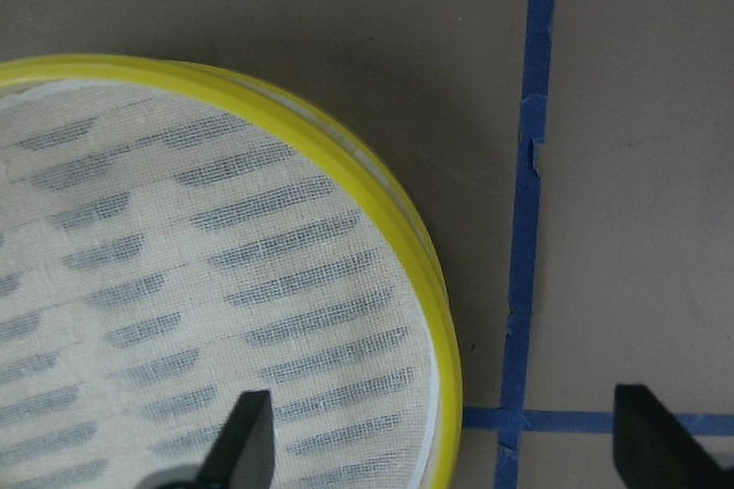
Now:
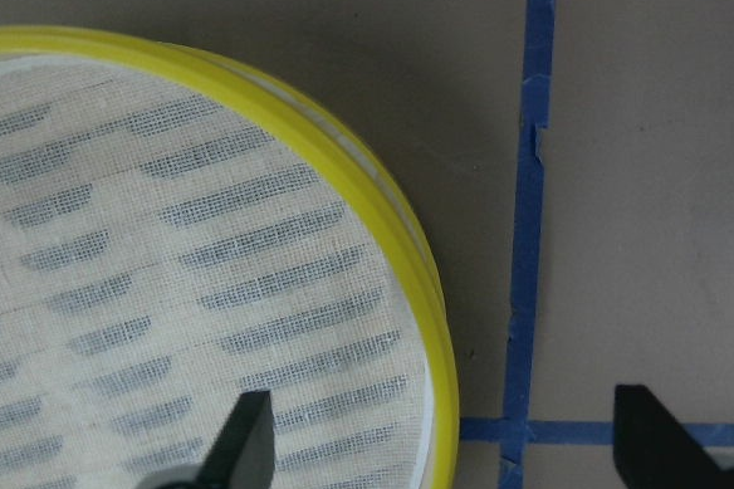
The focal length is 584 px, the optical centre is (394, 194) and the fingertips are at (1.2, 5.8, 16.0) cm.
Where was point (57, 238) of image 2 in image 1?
[97, 240]
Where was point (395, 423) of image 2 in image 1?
[402, 410]
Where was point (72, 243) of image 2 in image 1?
[111, 245]
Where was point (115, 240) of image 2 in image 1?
[150, 243]
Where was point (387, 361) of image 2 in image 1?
[396, 354]
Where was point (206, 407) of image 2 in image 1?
[230, 396]
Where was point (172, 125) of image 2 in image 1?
[205, 139]
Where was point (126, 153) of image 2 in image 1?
[162, 165]
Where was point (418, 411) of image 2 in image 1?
[424, 400]
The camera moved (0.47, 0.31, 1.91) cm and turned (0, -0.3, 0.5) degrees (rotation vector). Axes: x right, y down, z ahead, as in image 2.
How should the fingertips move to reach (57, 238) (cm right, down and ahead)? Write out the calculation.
Same point in image 1: (97, 240)
Lens distortion: small
Corrected for the turn = (97, 240) rotated by (0, 0.3, -0.5) degrees = (101, 242)
Shift in x = 101 - 57 = 44 px
Pixels from centre = 101 - 394 = -293 px
Depth = (focal length * move right - pixels from centre * move ahead) / shift = (584 * 0.47 - (-293) * 1.91) / 44 = (274.48 - (-559.63)) / 44 = 834.11 / 44 = 19.0 cm
Right of the camera = (x - centre x) * depth / focal length = (57 - 394) * 19.0 / 584 = -11.0 cm
Down from the camera = (y - centre y) * depth / focal length = (238 - 194) * 19.0 / 584 = 1.4 cm
Offset = (right, down, depth) - fingertips = (-11.0, 1.4, 19.0) - (1.2, 5.8, 16.0) = (-12.2, -4.4, 3.0) cm
Between the fingers? no
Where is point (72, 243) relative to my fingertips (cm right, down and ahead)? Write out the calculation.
Same point in image 1: (111, 245)
Lens distortion: small
Corrected for the turn = (111, 245) rotated by (0, 0.3, -0.5) degrees = (115, 247)
Shift in x = 115 - 72 = 43 px
Pixels from centre = 115 - 394 = -279 px
Depth = (focal length * move right - pixels from centre * move ahead) / shift = (584 * 0.47 - (-279) * 1.91) / 43 = (274.48 - (-532.89)) / 43 = 807.37 / 43 = 18.8 cm
Right of the camera = (x - centre x) * depth / focal length = (72 - 394) * 18.8 / 584 = -10.4 cm
Down from the camera = (y - centre y) * depth / focal length = (243 - 194) * 18.8 / 584 = 1.6 cm
Offset = (right, down, depth) - fingertips = (-10.4, 1.6, 18.8) - (1.2, 5.8, 16.0) = (-11.6, -4.2, 2.8) cm
Between the fingers? no
